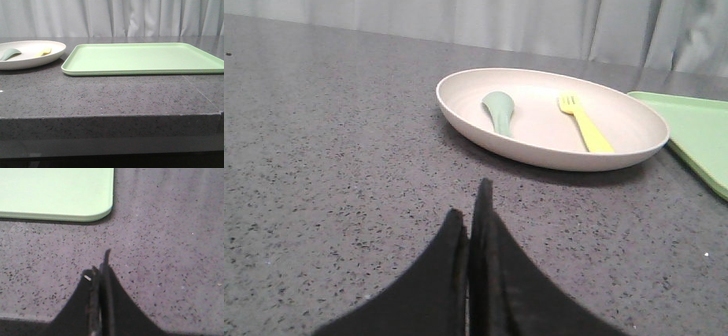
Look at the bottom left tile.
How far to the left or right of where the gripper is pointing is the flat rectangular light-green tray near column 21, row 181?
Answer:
Left: 121 millimeters
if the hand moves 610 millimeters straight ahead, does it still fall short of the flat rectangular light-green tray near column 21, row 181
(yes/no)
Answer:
No
